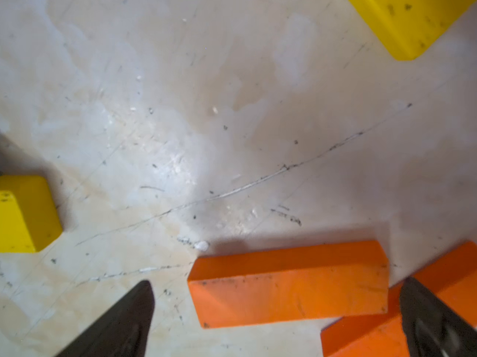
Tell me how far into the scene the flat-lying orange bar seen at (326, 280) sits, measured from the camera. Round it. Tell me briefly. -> Somewhere near 0.11 meters.
